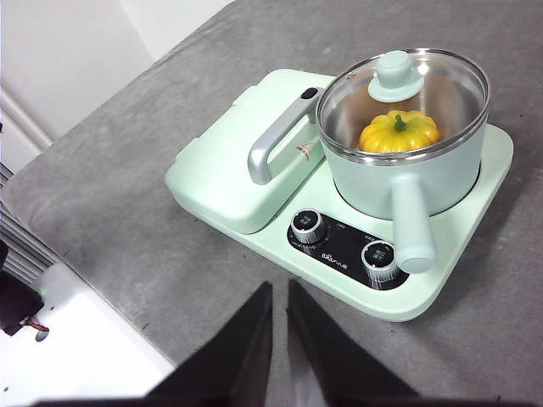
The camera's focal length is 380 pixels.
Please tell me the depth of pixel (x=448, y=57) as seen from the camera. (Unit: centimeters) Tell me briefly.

37.3 centimetres.

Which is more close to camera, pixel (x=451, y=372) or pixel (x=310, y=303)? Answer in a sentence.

The closer one is pixel (x=310, y=303).

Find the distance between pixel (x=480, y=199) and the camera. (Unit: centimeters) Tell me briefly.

Approximately 37.3 centimetres.

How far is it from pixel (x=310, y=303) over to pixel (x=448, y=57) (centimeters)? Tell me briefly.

Around 35.5 centimetres, point to point.

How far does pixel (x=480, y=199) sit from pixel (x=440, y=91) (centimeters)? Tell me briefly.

roughly 11.2 centimetres

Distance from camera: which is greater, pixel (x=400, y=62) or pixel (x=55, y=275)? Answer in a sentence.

My answer is pixel (x=55, y=275).

